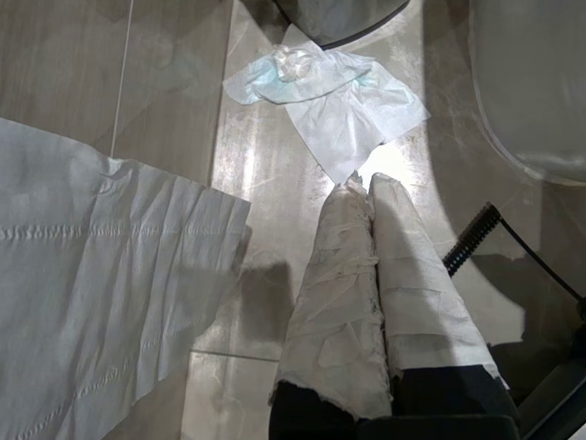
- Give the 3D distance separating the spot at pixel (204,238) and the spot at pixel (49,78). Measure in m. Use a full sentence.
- Between the spot at pixel (204,238) and the spot at pixel (49,78), the distance is 0.140 m.
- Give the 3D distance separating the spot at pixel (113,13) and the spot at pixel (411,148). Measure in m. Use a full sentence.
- Between the spot at pixel (113,13) and the spot at pixel (411,148), the distance is 0.413 m.
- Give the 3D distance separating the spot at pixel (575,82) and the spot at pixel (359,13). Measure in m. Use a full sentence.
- Between the spot at pixel (575,82) and the spot at pixel (359,13), the distance is 0.266 m.
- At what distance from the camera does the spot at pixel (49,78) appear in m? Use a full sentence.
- The distance from the camera to the spot at pixel (49,78) is 0.284 m.
